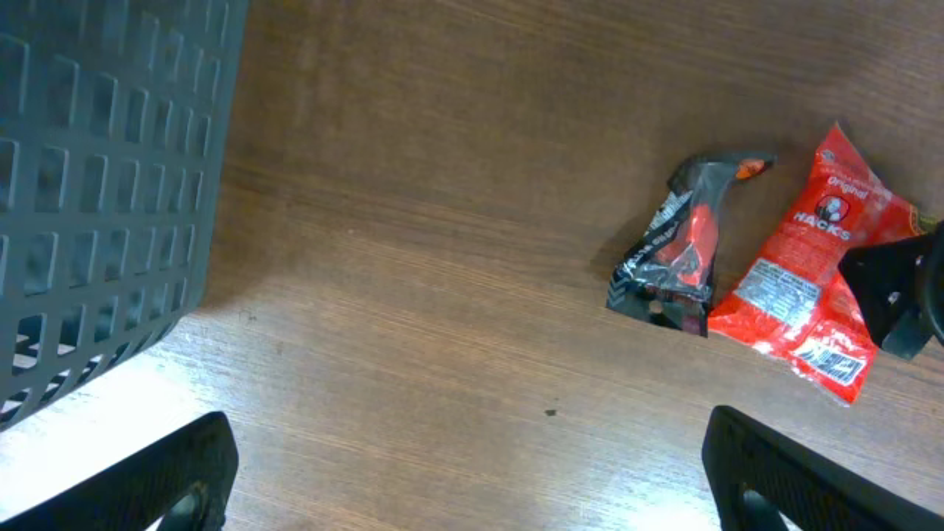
Looking at this wrist-camera photo, should the end effector go up or down to be pointed right at the grey basket @ (120, 67)?
Answer:
Up.
If I'm looking through this camera, how far away is the grey basket @ (120, 67)? Measure in mm.
Answer:
About 225 mm.
left or right of the gripper, the grey basket @ (120, 67)?
Answer:
Left.
